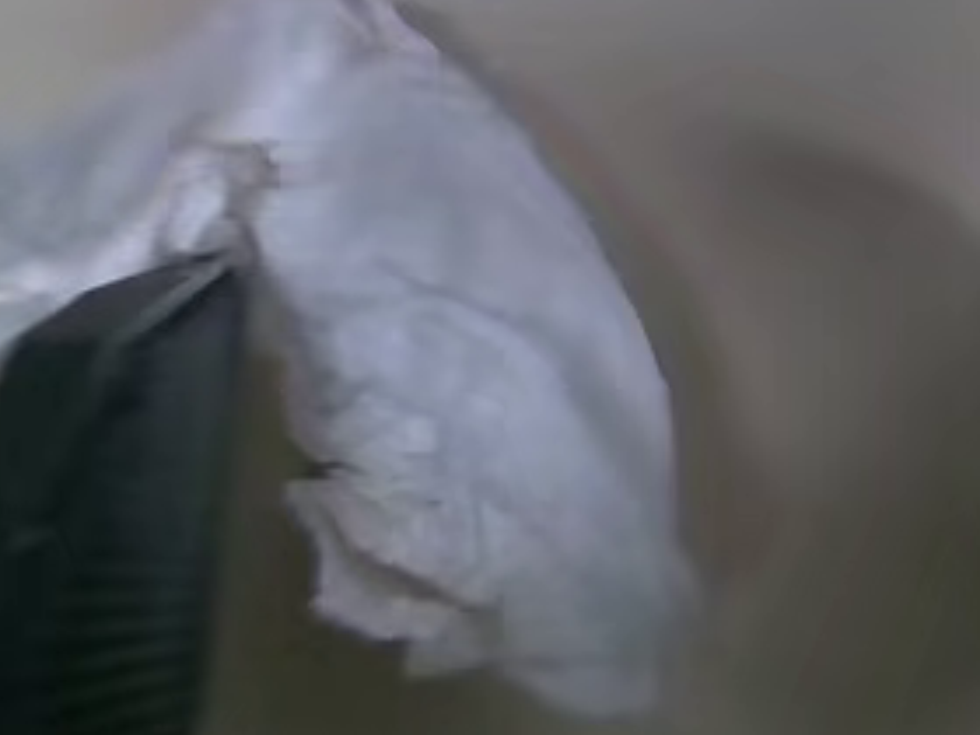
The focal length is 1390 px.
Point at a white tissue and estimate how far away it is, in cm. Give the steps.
Position in the image: (477, 393)
Edges: (59, 120), (673, 512)
Size in pixels = sqrt((673 - 59)^2 + (512 - 120)^2) = 728 px
Actual size ≈ 5.3 cm
Distance = focal length * actual size / size in pixels = 1390 * 5.3 / 728 = 10.1 cm
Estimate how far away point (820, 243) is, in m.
0.114
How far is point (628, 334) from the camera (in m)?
0.099
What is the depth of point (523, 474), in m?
0.095
